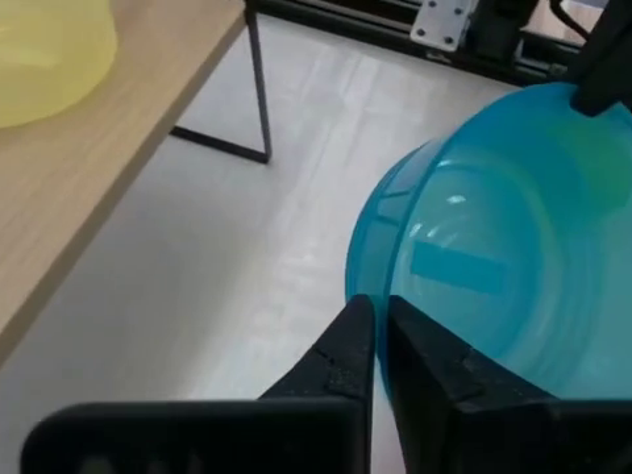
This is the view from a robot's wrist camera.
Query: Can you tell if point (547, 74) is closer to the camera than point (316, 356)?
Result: no
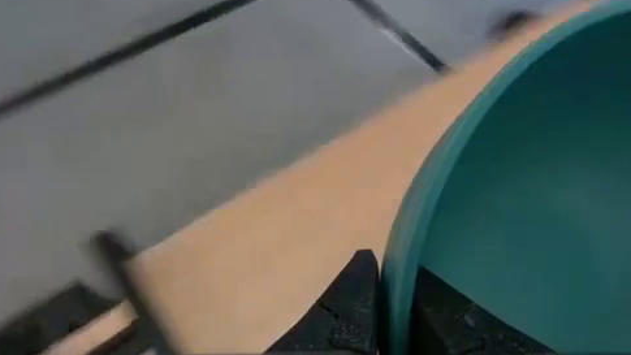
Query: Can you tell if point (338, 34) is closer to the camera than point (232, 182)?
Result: no
